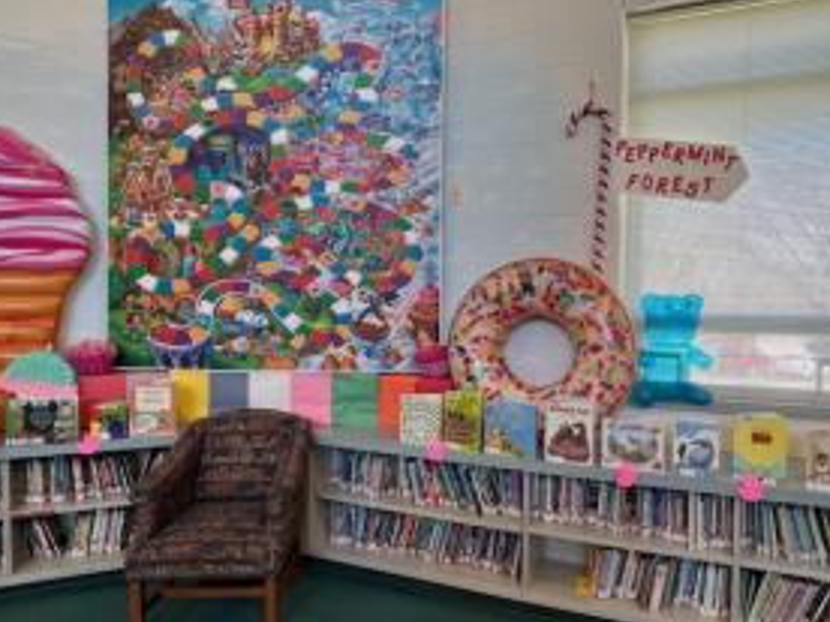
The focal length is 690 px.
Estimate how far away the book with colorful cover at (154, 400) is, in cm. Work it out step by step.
Edge pixels: (151, 371), (151, 437)
True size: about 31.8 cm
Apparent size = 437 - 371 = 66 px
Depth = focal length * true size / apparent size = 690 * 31.8 / 66 = 332.5 cm
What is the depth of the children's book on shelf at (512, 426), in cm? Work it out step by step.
Edge pixels: (511, 396), (511, 456)
True size: about 25.6 cm
Apparent size = 456 - 396 = 60 px
Depth = focal length * true size / apparent size = 690 * 25.6 / 60 = 294.4 cm
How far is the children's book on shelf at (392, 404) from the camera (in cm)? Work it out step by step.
Edge pixels: (398, 373), (395, 438)
True size: about 31.7 cm
Apparent size = sqrt((398 - 395)^2 + (438 - 373)^2) = 65 px
Depth = focal length * true size / apparent size = 690 * 31.7 / 65 = 336.5 cm
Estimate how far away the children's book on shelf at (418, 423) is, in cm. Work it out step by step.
Edge pixels: (421, 393), (421, 446)
True size: about 24.0 cm
Apparent size = 446 - 393 = 53 px
Depth = focal length * true size / apparent size = 690 * 24.0 / 53 = 312.5 cm
